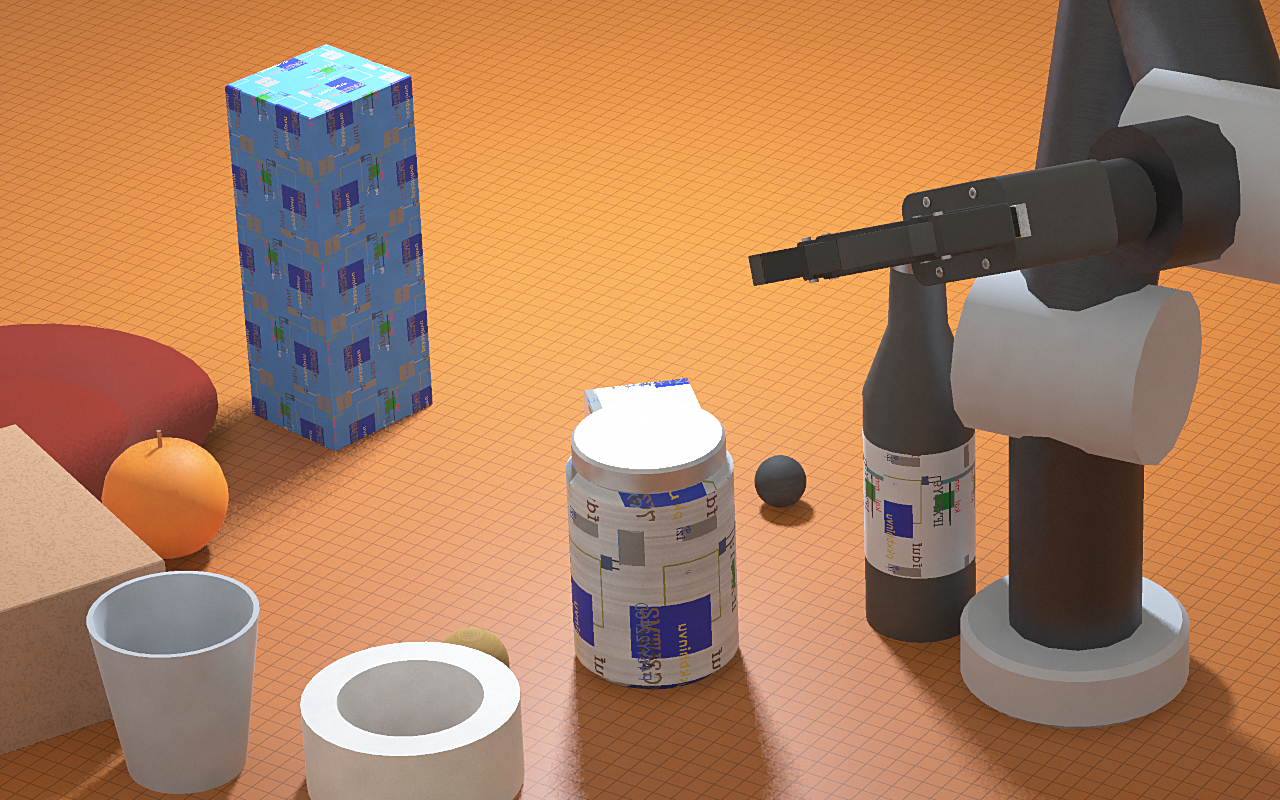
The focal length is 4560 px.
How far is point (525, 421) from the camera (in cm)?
270.8
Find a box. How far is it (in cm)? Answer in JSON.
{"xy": [330, 245], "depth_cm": 262.6}
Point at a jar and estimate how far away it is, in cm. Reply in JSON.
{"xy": [652, 544], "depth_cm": 238.1}
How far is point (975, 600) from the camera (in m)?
2.430
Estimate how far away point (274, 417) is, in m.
2.713
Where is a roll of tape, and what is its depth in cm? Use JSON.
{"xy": [413, 726], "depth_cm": 239.0}
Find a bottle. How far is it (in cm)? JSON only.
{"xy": [917, 473], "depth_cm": 241.4}
